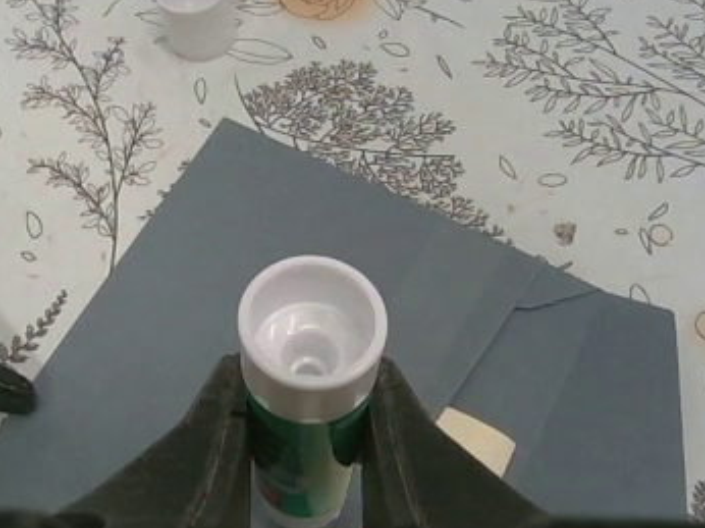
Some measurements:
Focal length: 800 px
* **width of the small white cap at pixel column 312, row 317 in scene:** 1.9 centimetres.
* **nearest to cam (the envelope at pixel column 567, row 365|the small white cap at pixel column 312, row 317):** The small white cap.
